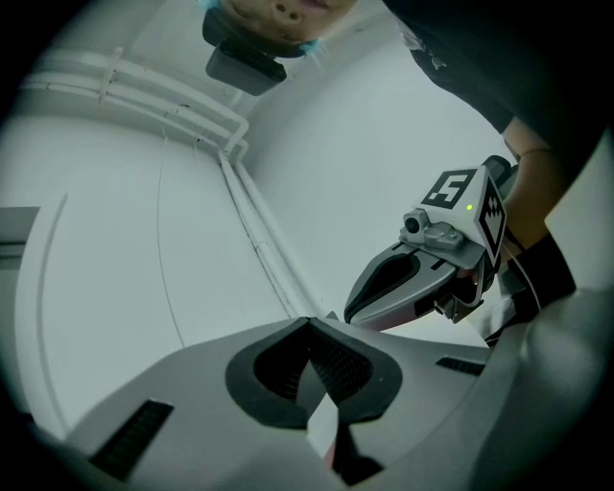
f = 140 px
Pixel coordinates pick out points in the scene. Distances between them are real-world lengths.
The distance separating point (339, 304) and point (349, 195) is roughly 0.78 m.
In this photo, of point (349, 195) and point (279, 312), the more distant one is point (349, 195).
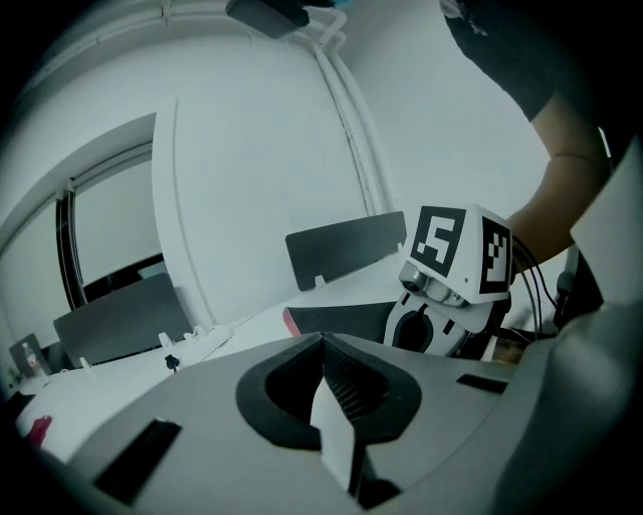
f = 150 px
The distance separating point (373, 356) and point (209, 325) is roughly 0.68 m.
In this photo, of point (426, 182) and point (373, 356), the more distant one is point (426, 182).
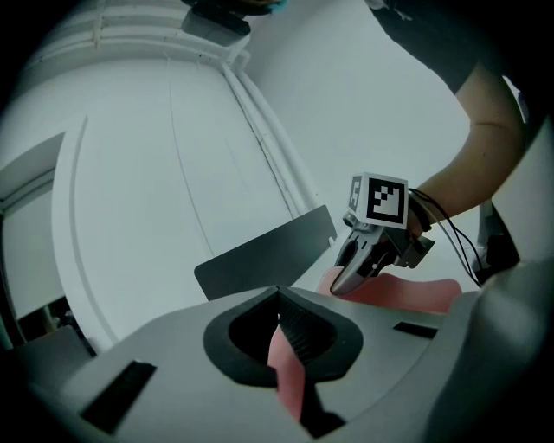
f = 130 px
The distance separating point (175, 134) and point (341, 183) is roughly 1.02 m.
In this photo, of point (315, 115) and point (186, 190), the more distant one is point (315, 115).
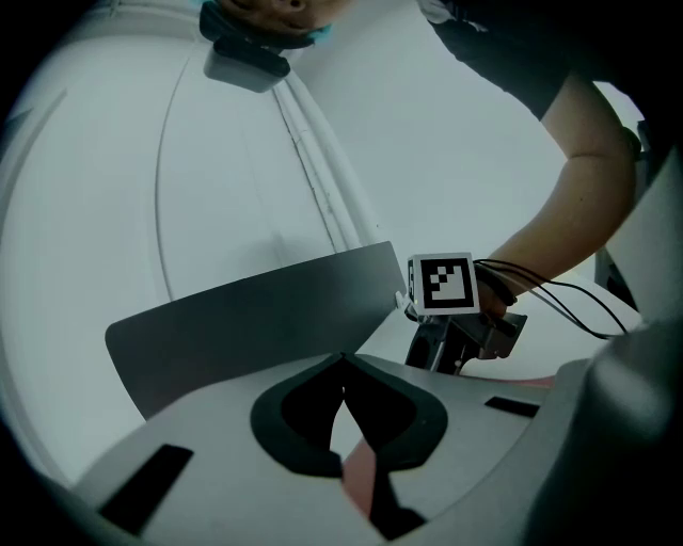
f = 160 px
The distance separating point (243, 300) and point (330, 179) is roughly 0.51 m.
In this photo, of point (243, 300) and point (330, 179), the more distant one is point (330, 179).
